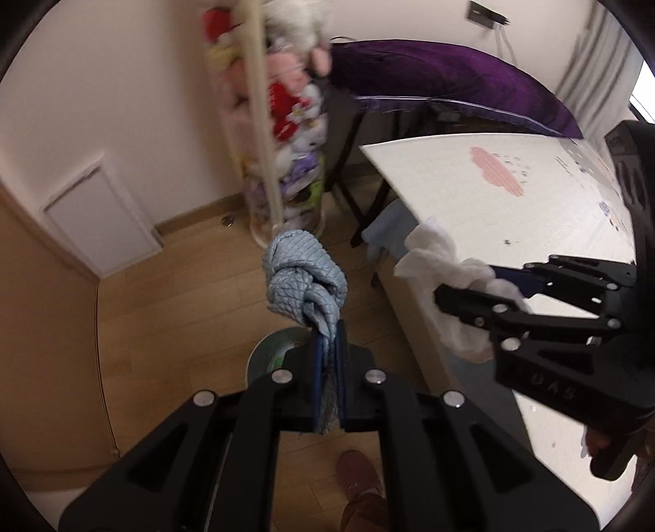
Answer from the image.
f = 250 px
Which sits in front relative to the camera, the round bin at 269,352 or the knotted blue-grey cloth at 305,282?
The nearer one is the knotted blue-grey cloth.

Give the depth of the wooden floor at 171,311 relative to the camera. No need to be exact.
Close to 76 cm.

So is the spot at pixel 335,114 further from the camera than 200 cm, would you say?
Nope

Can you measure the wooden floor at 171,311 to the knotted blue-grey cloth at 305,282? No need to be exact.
About 86 cm.

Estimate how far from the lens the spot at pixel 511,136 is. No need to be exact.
Around 52 cm.

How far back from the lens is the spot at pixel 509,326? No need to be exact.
Close to 9 cm.

